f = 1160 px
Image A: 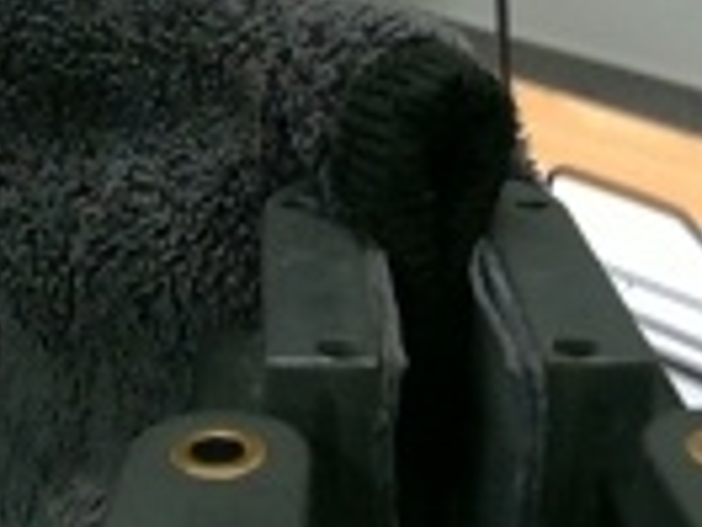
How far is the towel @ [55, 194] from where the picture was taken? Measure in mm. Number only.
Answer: 140
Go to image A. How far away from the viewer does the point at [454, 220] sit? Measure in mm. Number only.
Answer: 104
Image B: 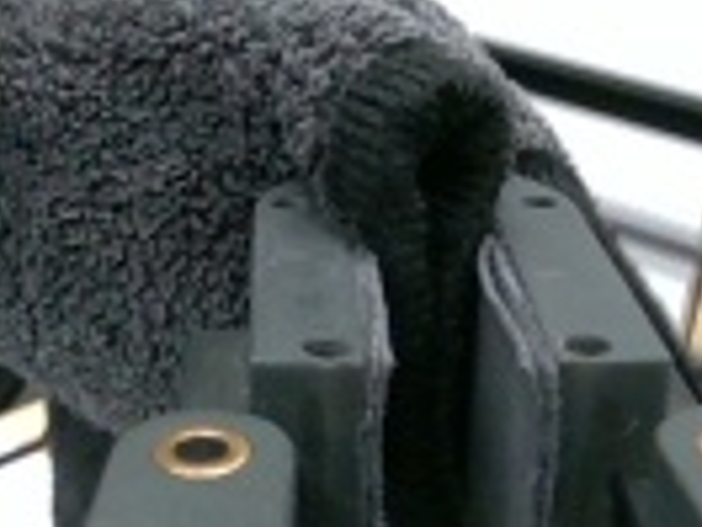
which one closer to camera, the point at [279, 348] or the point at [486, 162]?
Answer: point at [279, 348]
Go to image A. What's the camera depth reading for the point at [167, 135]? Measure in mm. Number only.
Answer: 123
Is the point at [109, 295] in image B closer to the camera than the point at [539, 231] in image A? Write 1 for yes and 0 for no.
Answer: 0
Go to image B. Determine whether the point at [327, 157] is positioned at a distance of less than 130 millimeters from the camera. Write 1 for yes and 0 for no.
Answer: 1
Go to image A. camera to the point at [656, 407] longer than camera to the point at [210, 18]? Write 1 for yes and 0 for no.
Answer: 0
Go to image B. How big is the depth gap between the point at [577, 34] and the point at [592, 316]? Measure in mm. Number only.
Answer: 1386
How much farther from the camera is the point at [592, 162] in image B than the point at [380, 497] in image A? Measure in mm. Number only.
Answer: 1413
